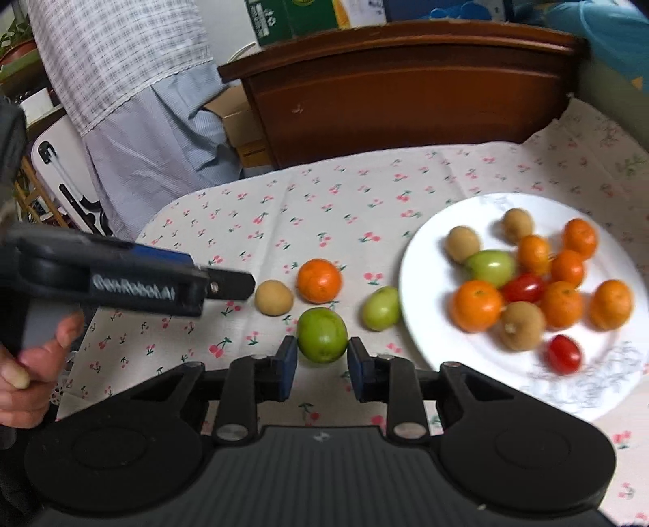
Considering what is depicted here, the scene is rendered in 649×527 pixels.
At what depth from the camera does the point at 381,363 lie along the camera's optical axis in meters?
0.102

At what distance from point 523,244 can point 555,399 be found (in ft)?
0.352

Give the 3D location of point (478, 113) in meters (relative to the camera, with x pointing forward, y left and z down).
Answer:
(0.309, -0.202, -0.204)

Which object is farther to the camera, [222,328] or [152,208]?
[152,208]

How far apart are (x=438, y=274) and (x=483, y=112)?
0.853 ft

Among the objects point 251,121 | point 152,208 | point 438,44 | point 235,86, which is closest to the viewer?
point 438,44

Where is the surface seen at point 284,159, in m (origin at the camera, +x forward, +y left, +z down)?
(0.447, 0.057, -0.176)

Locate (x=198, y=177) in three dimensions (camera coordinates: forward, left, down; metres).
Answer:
(0.577, 0.256, -0.199)

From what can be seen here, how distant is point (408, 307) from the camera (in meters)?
0.187

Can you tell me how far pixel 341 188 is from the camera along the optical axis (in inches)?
12.62

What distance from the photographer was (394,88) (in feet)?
1.051

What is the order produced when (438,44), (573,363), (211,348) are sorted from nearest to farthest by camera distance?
(573,363), (211,348), (438,44)

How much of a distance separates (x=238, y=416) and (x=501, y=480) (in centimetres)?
5.7

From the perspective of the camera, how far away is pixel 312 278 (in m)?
0.213

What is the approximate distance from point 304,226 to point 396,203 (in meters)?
0.093

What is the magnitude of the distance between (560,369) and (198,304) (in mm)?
197

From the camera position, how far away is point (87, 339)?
0.262m

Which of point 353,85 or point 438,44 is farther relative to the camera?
point 353,85

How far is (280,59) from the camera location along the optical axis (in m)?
0.311

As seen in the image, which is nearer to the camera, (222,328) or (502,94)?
(222,328)

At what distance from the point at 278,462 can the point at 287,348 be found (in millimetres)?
75

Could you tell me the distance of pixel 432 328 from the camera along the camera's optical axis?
17.4 cm

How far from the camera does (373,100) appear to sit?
341mm
